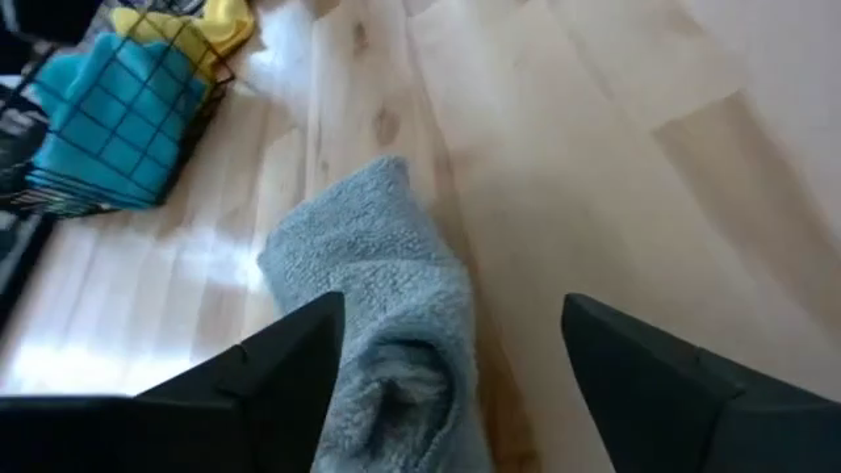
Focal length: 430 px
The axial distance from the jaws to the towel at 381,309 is 35 mm.
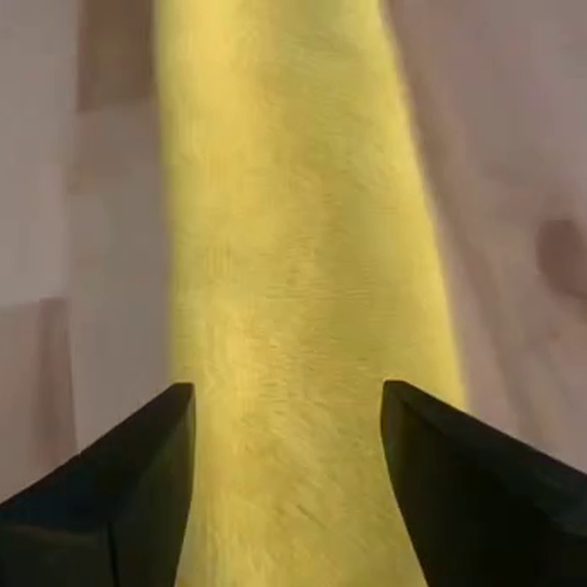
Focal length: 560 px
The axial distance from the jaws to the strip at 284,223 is 80 mm.
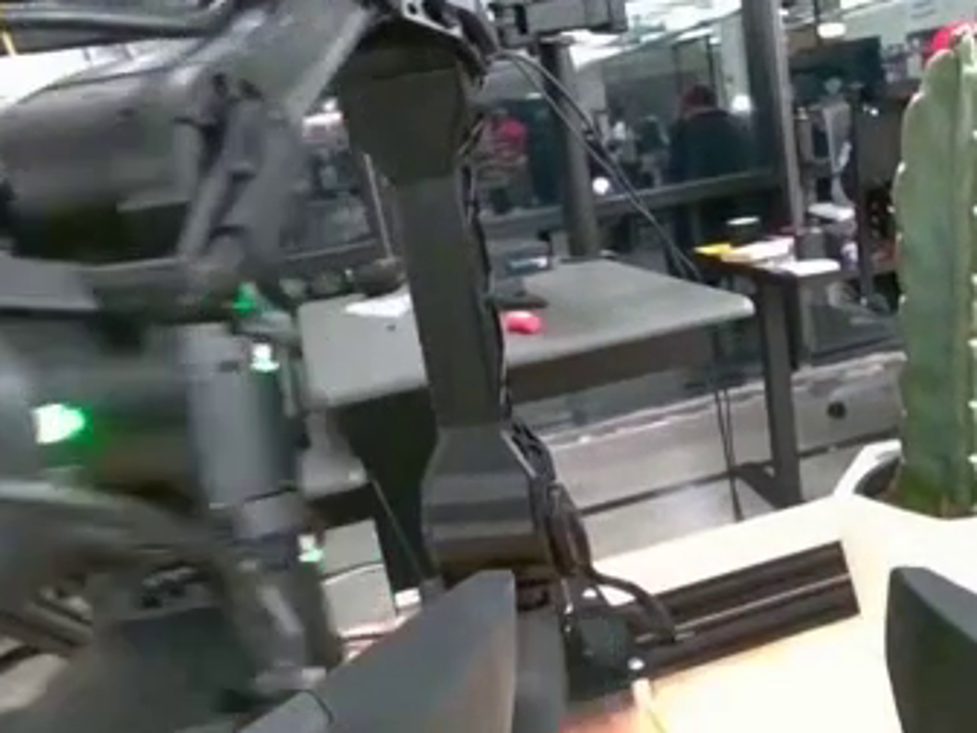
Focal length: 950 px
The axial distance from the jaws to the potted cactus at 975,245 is 363 mm.
